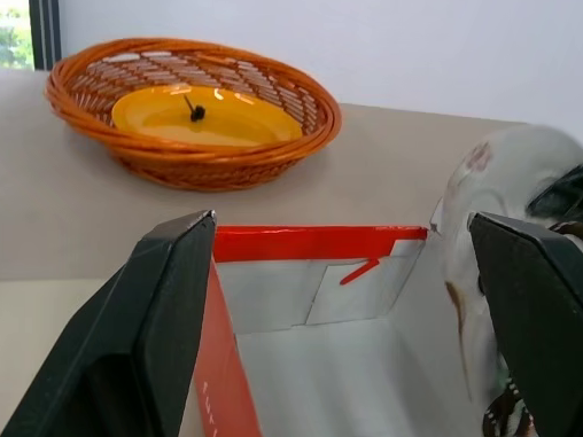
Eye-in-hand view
1. Tell me if the point at (139, 24) is farther away than the point at (113, 290).
Yep
2. Which lies at a shorter distance from the camera: the point at (391, 204) or the point at (10, 302)?
point at (10, 302)
3. What's the range from the camera to the point at (289, 357)? Report lengths in mm.
274
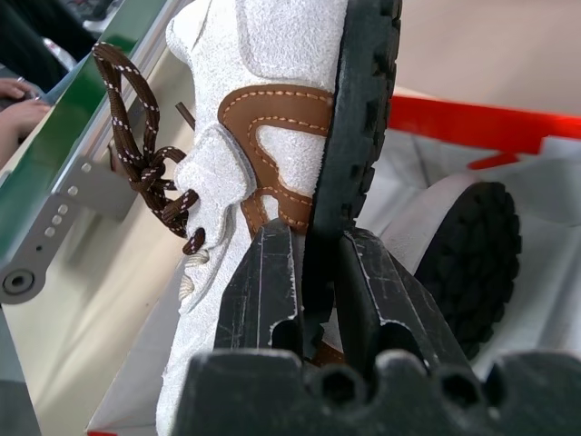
4. Tell me if the point at (73, 167) is farther away than the point at (366, 322).
Yep
5. Which lies at a shorter distance from the camera: the point at (227, 219) or the point at (241, 380)?
point at (241, 380)
6. What's the range from the camera to the point at (214, 122)? Report lengths in mm.
104
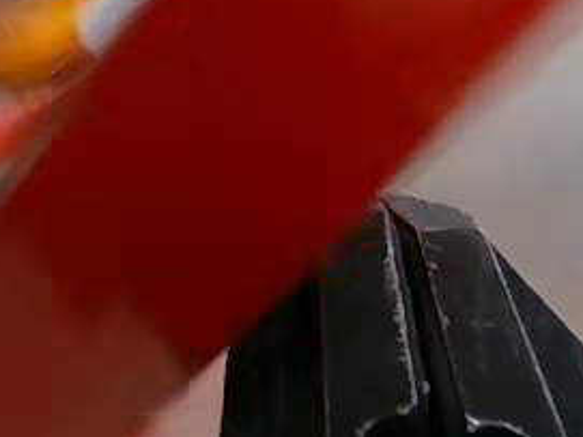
7. Which lies at a shorter distance from the camera: the point at (97, 298) or the point at (11, 74)?
point at (97, 298)
8. What's the range from the camera to the point at (356, 59)? Report lengths in mm.
72
